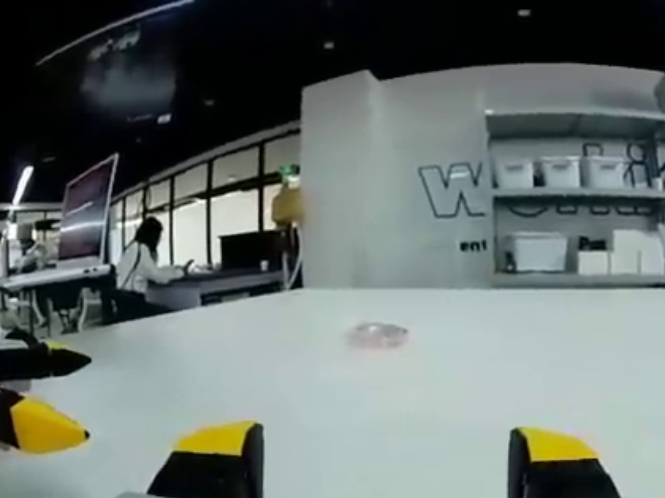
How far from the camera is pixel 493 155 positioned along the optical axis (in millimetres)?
2515

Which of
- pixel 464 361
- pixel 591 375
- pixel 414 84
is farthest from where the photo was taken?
pixel 414 84

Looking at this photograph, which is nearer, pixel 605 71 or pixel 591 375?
pixel 591 375

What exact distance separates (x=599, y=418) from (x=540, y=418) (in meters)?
0.05

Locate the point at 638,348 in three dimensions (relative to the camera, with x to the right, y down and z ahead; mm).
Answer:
(399, 125, 290)

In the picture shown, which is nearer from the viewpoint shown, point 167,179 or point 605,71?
point 605,71

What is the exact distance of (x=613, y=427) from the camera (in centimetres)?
15.4

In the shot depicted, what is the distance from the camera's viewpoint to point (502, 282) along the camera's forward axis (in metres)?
2.13

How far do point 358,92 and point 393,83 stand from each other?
393 mm

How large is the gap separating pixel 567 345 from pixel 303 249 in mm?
2771

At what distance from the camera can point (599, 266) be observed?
1.80 m

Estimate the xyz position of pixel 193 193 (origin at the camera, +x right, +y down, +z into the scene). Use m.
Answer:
(-2.035, -0.828, 4.588)

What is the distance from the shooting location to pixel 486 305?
2.369 feet

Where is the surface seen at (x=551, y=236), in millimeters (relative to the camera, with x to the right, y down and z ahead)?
(1585, -122, 2080)

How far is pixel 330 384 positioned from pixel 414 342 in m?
0.19

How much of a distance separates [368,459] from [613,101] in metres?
3.33

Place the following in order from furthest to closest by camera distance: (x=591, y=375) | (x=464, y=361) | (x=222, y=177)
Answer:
(x=222, y=177)
(x=464, y=361)
(x=591, y=375)

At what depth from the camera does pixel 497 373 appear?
12.13 inches

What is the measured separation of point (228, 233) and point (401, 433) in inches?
169.35

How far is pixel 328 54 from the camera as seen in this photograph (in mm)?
2858

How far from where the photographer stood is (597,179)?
176.4cm

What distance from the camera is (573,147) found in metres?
2.19

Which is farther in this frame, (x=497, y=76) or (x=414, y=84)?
(x=414, y=84)
